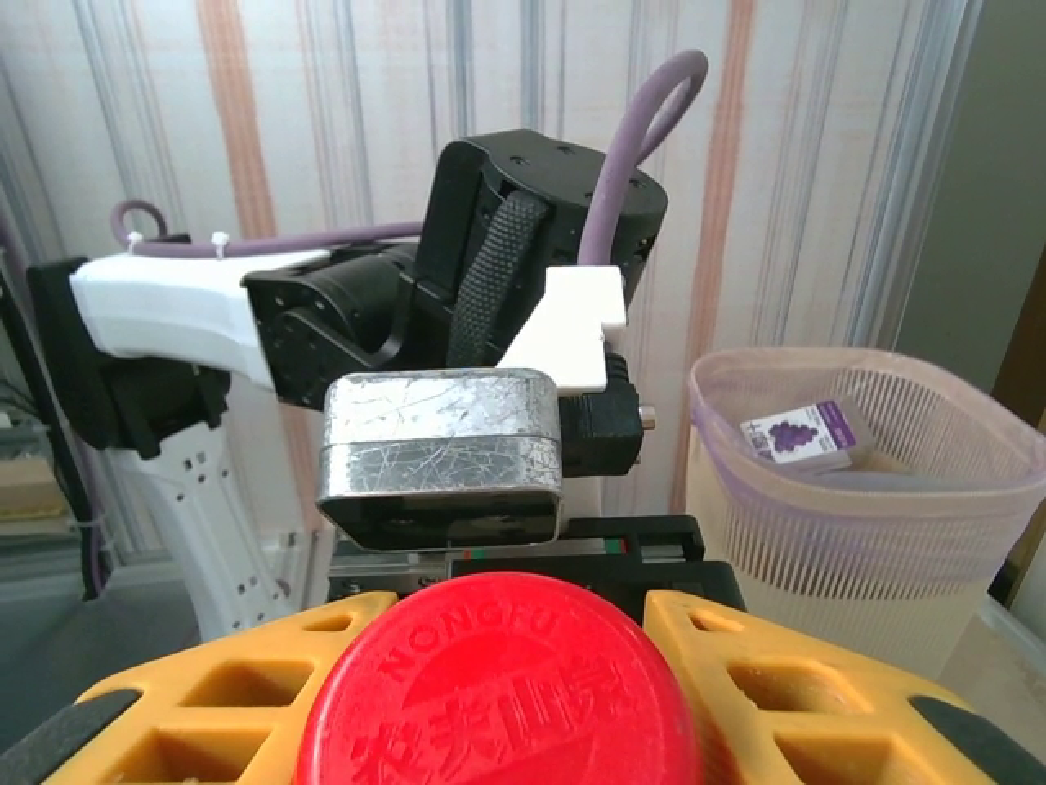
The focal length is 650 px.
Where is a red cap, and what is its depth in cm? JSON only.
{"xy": [499, 677], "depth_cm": 5.2}
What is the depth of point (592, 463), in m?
0.117
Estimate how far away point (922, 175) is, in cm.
77.0
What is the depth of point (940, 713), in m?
0.060
